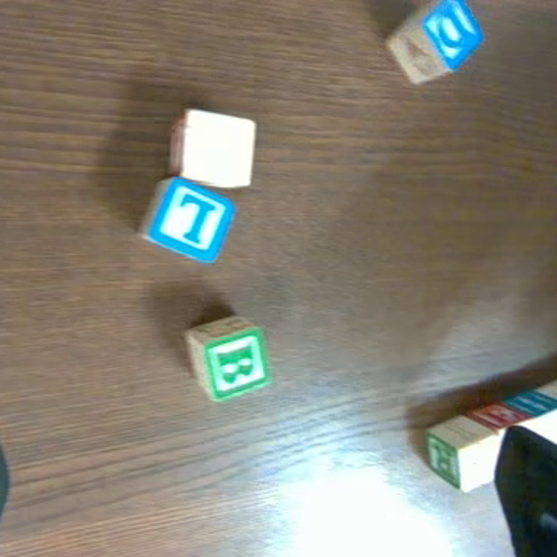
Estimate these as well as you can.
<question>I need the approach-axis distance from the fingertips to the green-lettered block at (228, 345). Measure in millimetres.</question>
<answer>129</answer>
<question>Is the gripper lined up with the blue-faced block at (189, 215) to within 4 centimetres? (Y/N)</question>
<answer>Y</answer>
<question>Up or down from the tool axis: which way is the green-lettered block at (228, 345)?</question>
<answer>down</answer>
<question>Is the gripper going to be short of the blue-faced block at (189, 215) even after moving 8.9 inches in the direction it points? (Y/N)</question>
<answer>N</answer>
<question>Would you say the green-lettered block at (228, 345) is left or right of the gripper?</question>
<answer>left</answer>
